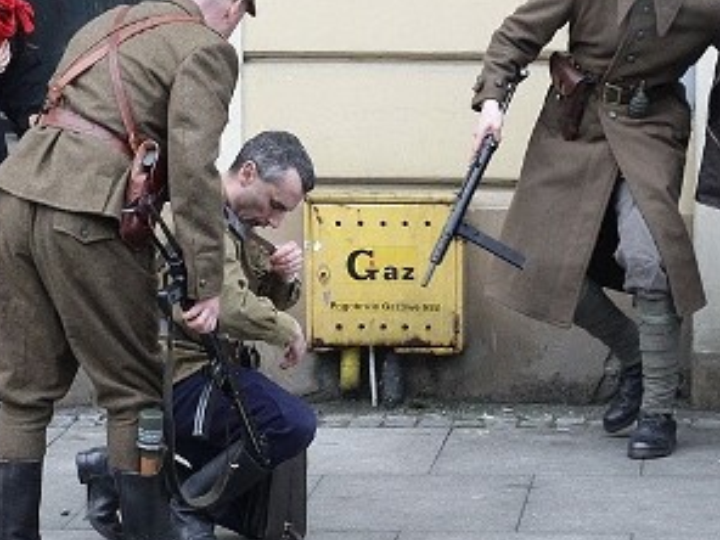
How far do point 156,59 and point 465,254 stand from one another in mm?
3093

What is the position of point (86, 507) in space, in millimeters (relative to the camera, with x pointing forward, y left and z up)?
(8059, 775, -672)

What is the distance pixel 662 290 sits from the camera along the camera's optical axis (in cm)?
896

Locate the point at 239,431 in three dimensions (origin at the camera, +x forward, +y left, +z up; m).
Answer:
(7.33, 0.31, -0.42)

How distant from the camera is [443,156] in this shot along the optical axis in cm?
984

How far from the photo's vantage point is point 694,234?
967 cm

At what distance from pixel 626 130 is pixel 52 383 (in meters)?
2.67

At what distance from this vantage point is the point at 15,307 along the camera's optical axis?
6991 mm

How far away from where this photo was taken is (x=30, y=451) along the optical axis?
7.05 metres

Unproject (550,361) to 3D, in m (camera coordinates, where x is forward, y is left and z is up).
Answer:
(9.89, -0.66, -0.32)

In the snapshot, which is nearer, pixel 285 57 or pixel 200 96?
pixel 200 96

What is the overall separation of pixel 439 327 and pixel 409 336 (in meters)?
0.11

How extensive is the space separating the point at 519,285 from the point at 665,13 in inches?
39.3

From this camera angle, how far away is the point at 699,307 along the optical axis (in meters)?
9.02

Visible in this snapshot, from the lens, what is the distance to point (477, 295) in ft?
32.5

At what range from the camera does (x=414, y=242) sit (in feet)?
31.8

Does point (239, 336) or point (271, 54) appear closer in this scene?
point (239, 336)

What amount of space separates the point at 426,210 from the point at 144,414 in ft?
9.51

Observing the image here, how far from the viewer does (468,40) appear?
9781mm

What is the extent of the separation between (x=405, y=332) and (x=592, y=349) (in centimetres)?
66
